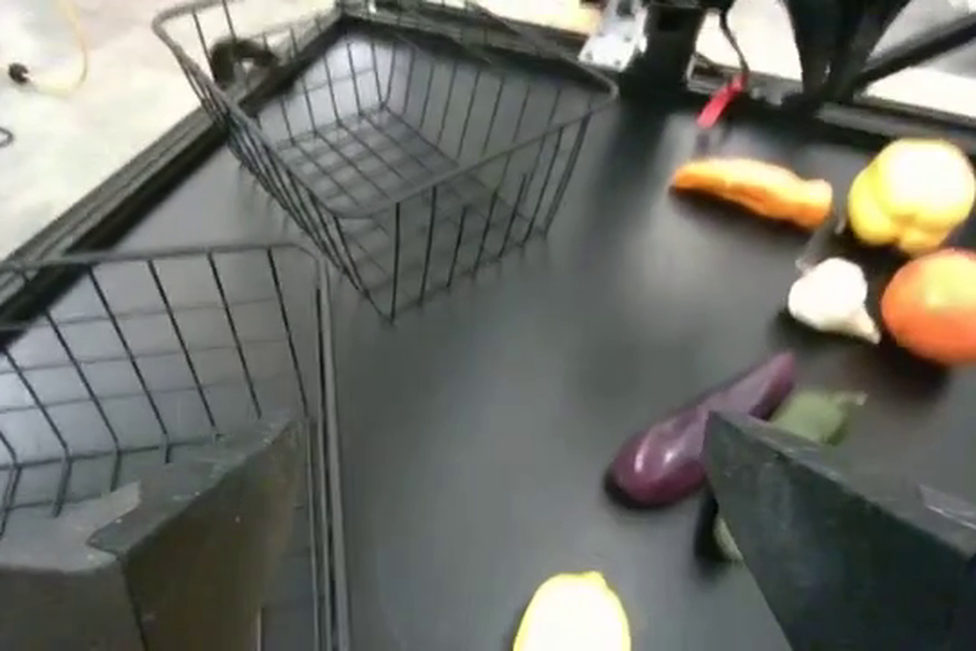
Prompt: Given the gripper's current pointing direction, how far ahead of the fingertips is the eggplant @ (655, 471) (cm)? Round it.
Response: 18 centimeters ahead.

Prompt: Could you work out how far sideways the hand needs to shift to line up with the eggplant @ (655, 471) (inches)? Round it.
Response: 4 inches right to line up with the eggplant @ (655, 471).

